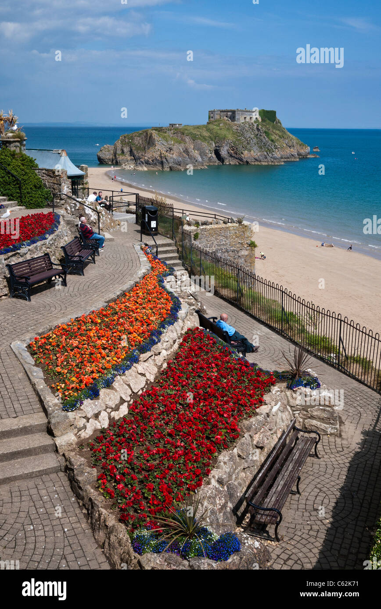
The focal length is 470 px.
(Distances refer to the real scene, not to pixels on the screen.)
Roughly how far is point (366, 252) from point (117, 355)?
31.9m

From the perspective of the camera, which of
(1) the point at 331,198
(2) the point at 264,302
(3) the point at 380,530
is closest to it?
(3) the point at 380,530

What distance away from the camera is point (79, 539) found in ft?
20.4

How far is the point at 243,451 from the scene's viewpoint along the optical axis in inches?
329

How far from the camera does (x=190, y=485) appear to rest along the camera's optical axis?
693 cm

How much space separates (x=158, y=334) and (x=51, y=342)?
8.17 feet

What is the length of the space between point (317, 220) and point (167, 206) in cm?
3067

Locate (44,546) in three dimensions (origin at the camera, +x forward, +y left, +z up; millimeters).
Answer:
(6000, 1876, -3108)

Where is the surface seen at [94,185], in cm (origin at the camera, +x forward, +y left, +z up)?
(6438, 1319, 1638)

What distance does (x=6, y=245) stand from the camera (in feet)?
42.8

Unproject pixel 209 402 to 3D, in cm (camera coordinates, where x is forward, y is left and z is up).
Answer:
(929, -38, -195)

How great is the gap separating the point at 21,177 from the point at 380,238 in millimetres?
32784

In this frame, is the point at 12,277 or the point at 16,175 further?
the point at 16,175

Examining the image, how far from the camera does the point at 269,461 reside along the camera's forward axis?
852cm

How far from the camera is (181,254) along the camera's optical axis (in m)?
20.6

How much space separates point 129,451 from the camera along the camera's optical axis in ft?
24.6

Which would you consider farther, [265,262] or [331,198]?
[331,198]

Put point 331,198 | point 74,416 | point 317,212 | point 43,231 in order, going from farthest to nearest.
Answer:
point 331,198
point 317,212
point 43,231
point 74,416

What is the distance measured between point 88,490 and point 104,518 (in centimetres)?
56

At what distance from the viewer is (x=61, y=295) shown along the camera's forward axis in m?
12.9

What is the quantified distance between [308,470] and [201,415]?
8.61ft

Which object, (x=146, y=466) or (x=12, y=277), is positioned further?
(x=12, y=277)
